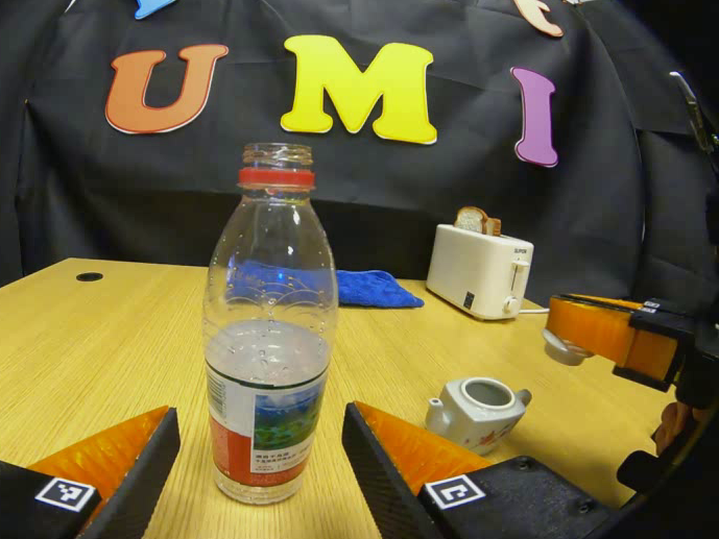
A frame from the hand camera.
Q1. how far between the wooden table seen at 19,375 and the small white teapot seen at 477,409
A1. It's about 38.6 centimeters.

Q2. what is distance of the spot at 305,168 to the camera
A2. The camera is 11.5 centimeters from the spot at 305,168.

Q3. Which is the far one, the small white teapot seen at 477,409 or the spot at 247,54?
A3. The spot at 247,54 is further.

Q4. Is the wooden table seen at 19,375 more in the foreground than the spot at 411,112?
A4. yes

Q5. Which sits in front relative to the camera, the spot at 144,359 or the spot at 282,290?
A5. The spot at 282,290 is nearer the lens.

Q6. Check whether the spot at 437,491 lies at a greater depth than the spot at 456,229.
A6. no

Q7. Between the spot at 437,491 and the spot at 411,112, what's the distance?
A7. It comes to 74.6 centimeters.

